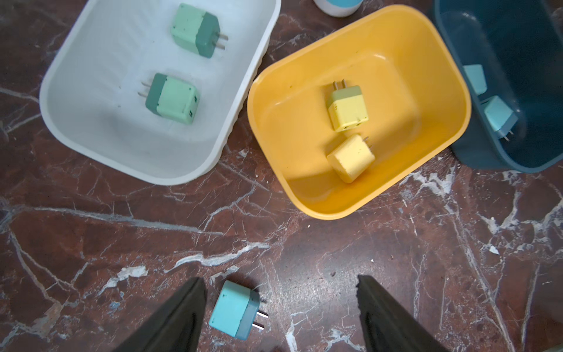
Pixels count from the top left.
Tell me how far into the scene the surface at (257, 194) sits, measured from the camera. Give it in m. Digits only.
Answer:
0.254
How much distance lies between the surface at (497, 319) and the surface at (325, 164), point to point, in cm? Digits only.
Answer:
32.8
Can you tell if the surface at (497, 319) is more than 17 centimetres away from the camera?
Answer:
Yep
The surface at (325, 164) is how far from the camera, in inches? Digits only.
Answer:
10.4
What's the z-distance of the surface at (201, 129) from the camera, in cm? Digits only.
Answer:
24.9
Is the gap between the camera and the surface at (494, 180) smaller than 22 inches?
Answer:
Yep
